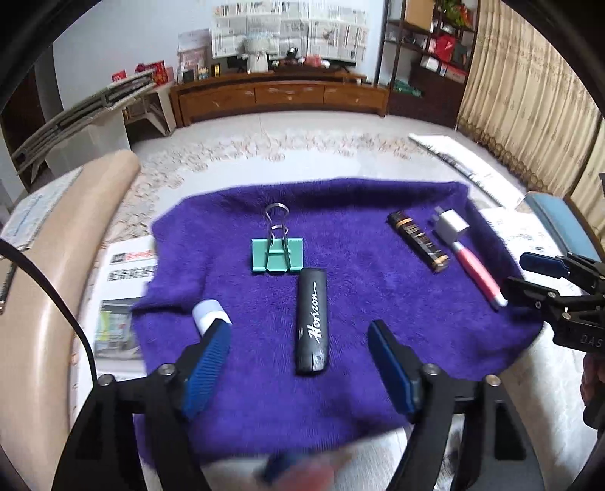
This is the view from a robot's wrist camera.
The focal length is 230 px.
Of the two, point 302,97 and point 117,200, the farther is point 302,97.
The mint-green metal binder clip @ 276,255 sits 18.7 cm from the camera.
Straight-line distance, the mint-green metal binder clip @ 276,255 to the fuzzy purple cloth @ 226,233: 5.7 cm.
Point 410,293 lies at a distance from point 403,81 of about 275.8 cm.
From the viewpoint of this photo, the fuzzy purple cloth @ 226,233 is 20.8 cm away.
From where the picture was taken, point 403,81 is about 175.8 cm away.
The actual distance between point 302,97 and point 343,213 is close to 184.5 cm.
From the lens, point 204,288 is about 17.6 cm away.
